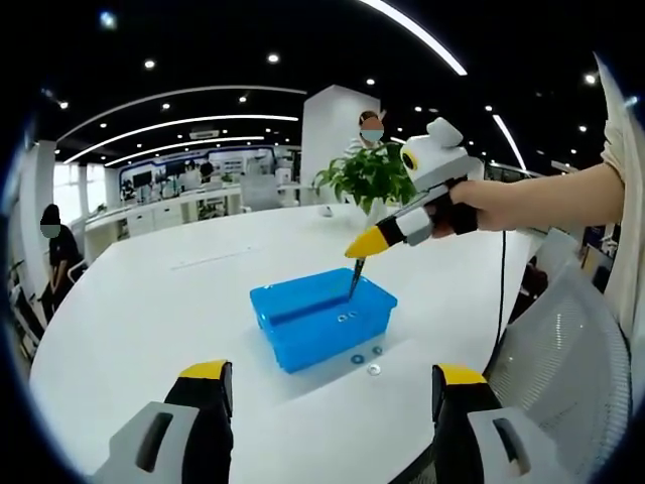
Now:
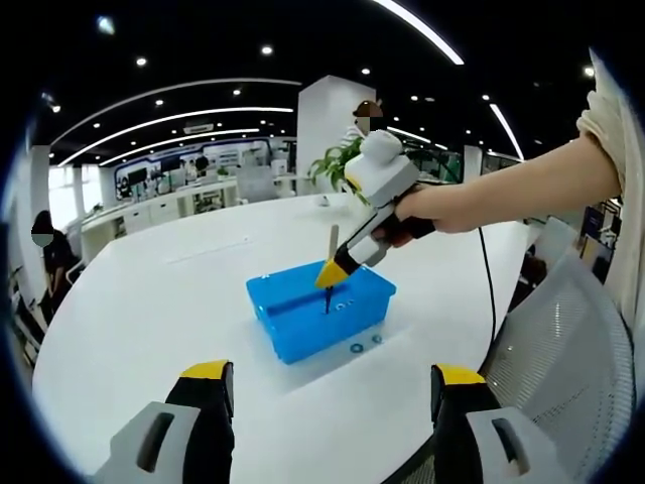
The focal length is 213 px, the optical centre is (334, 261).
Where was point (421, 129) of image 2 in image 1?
hidden
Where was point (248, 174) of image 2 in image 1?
[252, 182]
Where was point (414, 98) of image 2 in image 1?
[418, 109]
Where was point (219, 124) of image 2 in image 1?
[224, 131]
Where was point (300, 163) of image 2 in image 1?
[304, 173]
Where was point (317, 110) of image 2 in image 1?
[322, 120]
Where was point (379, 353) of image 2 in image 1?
[380, 364]
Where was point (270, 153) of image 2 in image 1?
[274, 162]
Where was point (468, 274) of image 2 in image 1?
[469, 287]
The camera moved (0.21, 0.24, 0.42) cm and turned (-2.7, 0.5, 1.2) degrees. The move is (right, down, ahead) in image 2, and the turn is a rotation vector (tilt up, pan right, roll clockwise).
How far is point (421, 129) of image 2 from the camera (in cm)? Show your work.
Match in image 1: hidden, so can't triangulate
Estimated depth: about 388.2 cm
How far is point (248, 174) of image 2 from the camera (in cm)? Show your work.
Match in image 1: (252, 182)
Lens distortion: too large to triangulate
Estimated depth: about 199.7 cm
